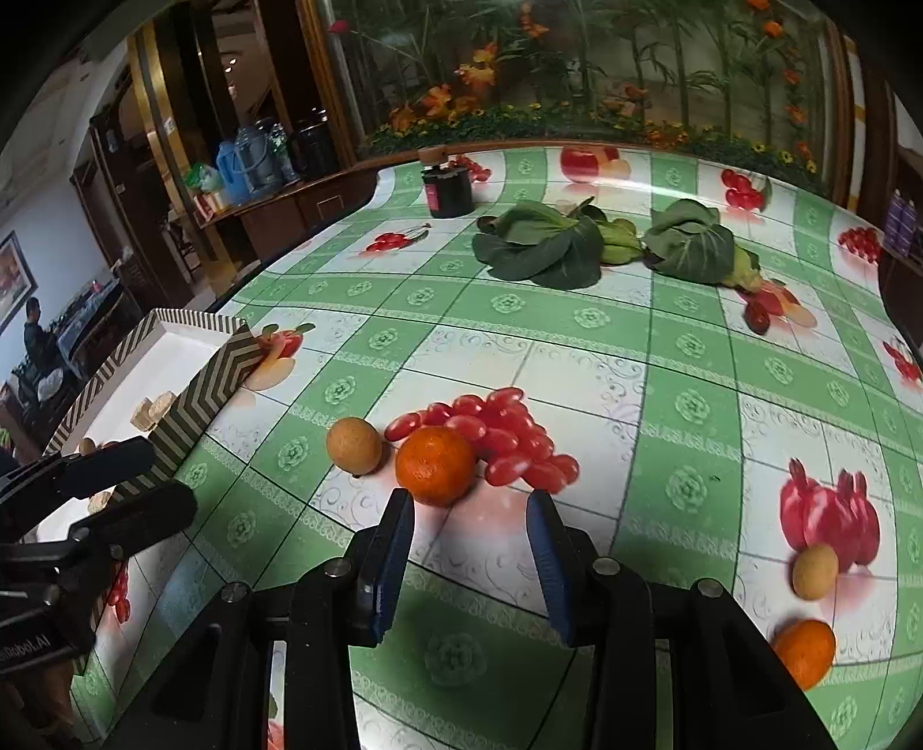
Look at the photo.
<question>Do you know how wide the tan round fruit at (353, 445) is in metres?</question>
<answer>The tan round fruit at (353, 445): about 0.031m.</answer>
<question>Quick check: how far is the black jar at (447, 188) from the dark red date at (757, 315) in metres?</question>
<answer>The distance is about 0.344m.</answer>
